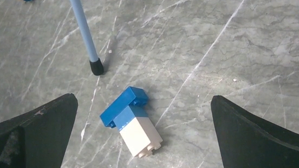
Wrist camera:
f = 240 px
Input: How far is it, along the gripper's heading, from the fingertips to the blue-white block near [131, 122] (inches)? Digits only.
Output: 2.4
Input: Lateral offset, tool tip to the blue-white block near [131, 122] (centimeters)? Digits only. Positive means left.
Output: +2.0
